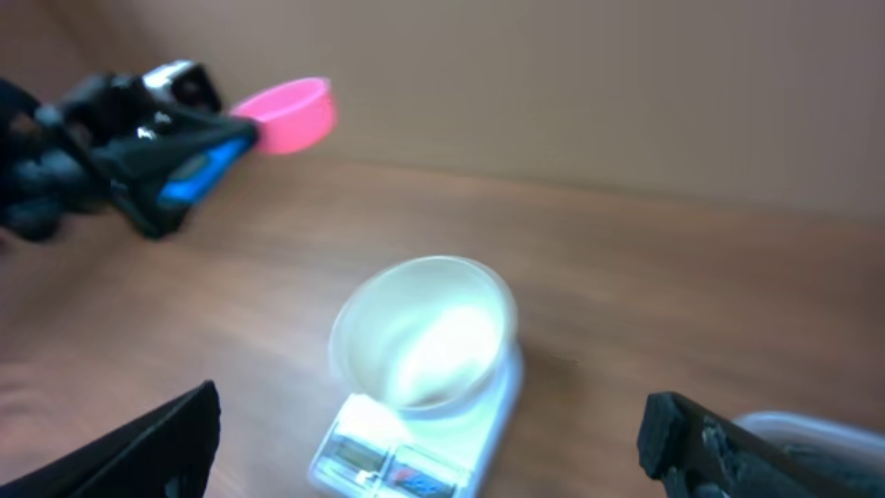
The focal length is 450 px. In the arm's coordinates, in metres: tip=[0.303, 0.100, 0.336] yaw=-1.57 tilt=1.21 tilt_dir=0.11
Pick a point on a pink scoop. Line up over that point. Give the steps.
Pink scoop: pixel (293, 112)
Going straight down, the gripper lands: below the picture
Gap right in the picture ≈ -0.113 m
Gap up in the picture ≈ 0.234 m
Picture right, in the arm's axes = (cos(yaw), sin(yaw)) = (cos(-1.57), sin(-1.57)) = (0.001, -1.000)
Picture up, in the arm's axes = (-sin(yaw), cos(yaw)) = (1.000, 0.001)
Move = gap right × picture right + gap up × picture up = -0.113 × (0.001, -1.000) + 0.234 × (1.000, 0.001) = (0.234, 0.113) m
Goal = tip + move = (0.303, 0.100) + (0.234, 0.113) = (0.537, 0.213) m
Length of the move = √(0.234² + 0.113²) = 0.260 m
Lined up before moving (within 0.02 m)? 0.260 ≥ 0.02, so no
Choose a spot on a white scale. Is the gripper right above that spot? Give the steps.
White scale: pixel (389, 455)
Going straight down, the gripper lands: below the picture
Gap right in the picture ≈ -0.140 m
Gap up in the picture ≈ 0.114 m
Picture right, in the arm's axes = (cos(yaw), sin(yaw)) = (cos(-1.57), sin(-1.57)) = (0.001, -1.000)
Picture up, in the arm's axes = (-sin(yaw), cos(yaw)) = (1.000, 0.001)
Move = gap right × picture right + gap up × picture up = -0.140 × (0.001, -1.000) + 0.114 × (1.000, 0.001) = (0.114, 0.140) m
Goal = tip + move = (0.303, 0.100) + (0.114, 0.140) = (0.417, 0.240) m
Length of the move = √(0.114² + 0.140²) = 0.181 m
Lined up (within 0.02 m)? 0.181 ≥ 0.02, so no
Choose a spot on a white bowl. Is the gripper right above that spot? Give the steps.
White bowl: pixel (425, 324)
Going straight down, the gripper lands: below the picture
Gap right in the picture ≈ -0.102 m
Gap up in the picture ≈ 0.245 m
Picture right, in the arm's axes = (cos(yaw), sin(yaw)) = (cos(-1.57), sin(-1.57)) = (0.001, -1.000)
Picture up, in the arm's axes = (-sin(yaw), cos(yaw)) = (1.000, 0.001)
Move = gap right × picture right + gap up × picture up = -0.102 × (0.001, -1.000) + 0.245 × (1.000, 0.001) = (0.245, 0.102) m
Goal = tip + move = (0.303, 0.100) + (0.245, 0.102) = (0.548, 0.202) m
Length of the move = √(0.245² + 0.102²) = 0.265 m
Lined up (within 0.02 m)? 0.265 ≥ 0.02, so no
